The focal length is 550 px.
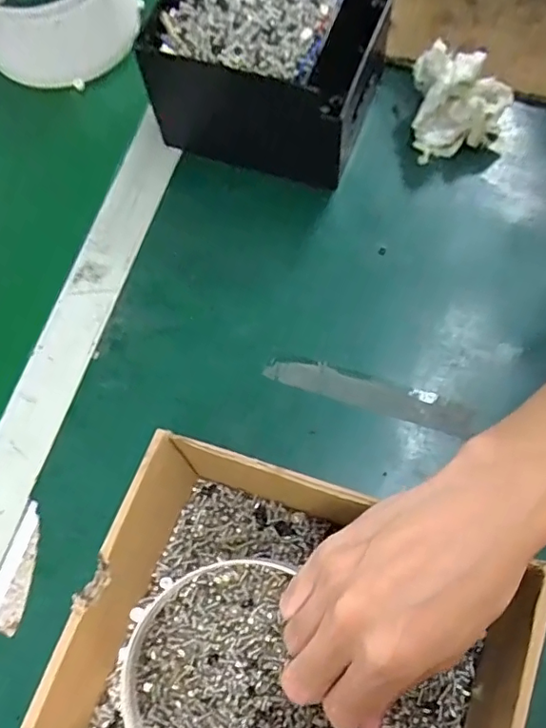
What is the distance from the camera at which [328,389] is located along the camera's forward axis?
14.25 inches

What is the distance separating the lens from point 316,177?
43.4 centimetres

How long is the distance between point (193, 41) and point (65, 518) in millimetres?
321

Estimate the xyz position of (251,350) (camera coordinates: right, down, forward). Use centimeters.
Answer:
(-1.4, -0.5, 38.3)

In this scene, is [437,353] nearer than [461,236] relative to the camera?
Yes

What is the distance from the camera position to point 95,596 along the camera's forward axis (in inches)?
9.67

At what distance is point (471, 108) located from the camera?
435mm

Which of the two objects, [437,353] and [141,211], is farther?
[141,211]

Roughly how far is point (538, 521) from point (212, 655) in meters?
0.18

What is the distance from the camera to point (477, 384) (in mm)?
359

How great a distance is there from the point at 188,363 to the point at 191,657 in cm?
18.9

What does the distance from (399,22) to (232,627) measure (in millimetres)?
486

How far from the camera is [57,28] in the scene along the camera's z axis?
19.14 inches

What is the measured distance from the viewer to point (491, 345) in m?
0.37

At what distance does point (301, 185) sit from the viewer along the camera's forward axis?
440 millimetres

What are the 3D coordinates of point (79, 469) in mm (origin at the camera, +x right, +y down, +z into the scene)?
(-122, 68, 345)

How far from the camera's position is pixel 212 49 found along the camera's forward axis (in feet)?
1.38

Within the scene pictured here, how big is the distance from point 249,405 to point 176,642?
15.3cm

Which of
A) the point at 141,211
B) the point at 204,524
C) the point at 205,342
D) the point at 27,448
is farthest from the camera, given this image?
the point at 141,211

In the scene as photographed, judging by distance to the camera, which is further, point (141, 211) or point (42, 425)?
point (141, 211)

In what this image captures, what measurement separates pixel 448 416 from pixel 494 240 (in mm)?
143

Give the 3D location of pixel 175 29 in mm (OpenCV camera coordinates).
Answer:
(-64, -211, 434)

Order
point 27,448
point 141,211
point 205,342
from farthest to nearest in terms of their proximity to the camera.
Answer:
point 141,211, point 205,342, point 27,448
